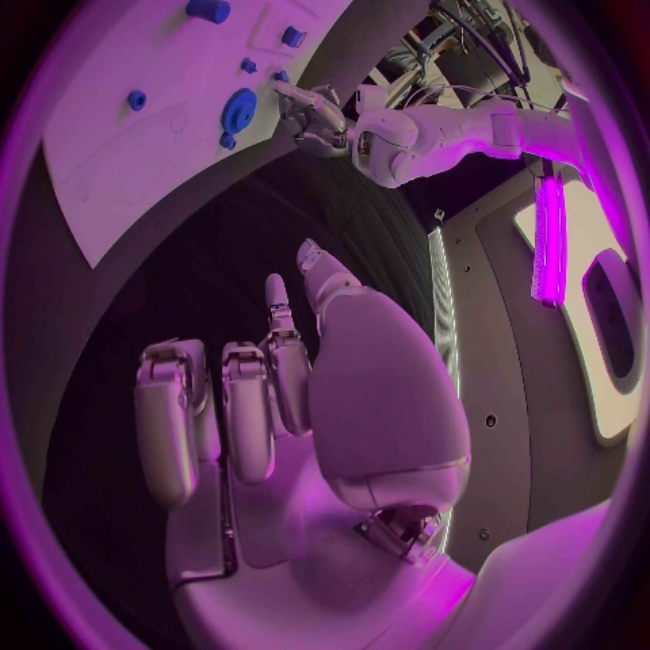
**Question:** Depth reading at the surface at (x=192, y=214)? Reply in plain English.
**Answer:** About 27.8 cm from the camera.

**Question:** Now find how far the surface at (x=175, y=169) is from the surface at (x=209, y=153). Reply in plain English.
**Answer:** They're about 6.5 cm apart.

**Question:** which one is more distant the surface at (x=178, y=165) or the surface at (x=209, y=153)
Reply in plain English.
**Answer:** It would be the surface at (x=209, y=153).

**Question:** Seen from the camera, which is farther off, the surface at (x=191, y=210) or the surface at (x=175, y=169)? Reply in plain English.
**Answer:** The surface at (x=191, y=210) is more distant.

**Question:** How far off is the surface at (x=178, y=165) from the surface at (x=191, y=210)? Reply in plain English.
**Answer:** Around 12.7 cm, point to point.

